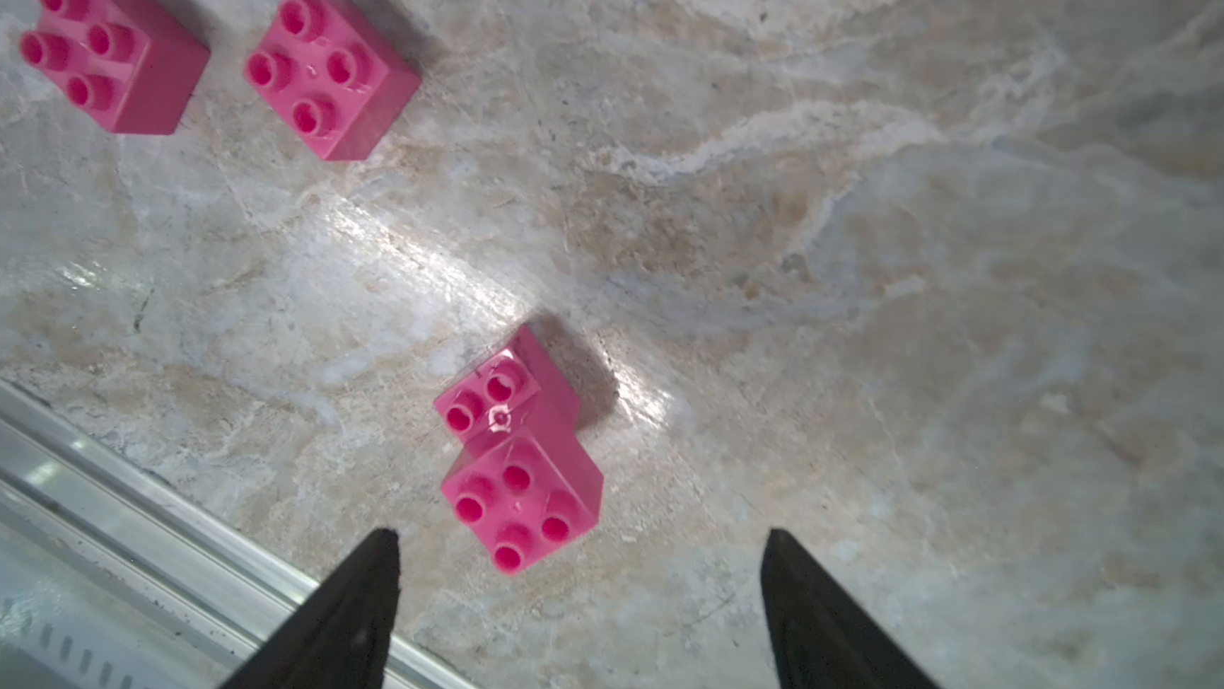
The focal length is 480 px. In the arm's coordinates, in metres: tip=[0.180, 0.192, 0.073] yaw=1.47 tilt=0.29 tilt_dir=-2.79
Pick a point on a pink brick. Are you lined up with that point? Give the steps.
Pink brick: pixel (521, 499)
Spot straight below the gripper: (618, 406)
Gap right in the image ≈ -0.022 m
Gap up in the image ≈ -0.008 m
Image right, in the arm's axes = (cos(yaw), sin(yaw)) = (cos(1.47), sin(1.47)) = (0.101, 0.995)
Image up, in the arm's axes = (-sin(yaw), cos(yaw)) = (-0.995, 0.101)
Move = gap right × image right + gap up × image up = -0.022 × (0.101, 0.995) + (-0.008) × (-0.995, 0.101) = (0.006, -0.023) m
New position = tip + move = (0.180, 0.192) + (0.006, -0.023) = (0.186, 0.169) m
Distance to move = √(0.006² + (-0.023)²) = 0.024 m
Lined up (within 0.02 m)? 0.024 ≥ 0.02, so no
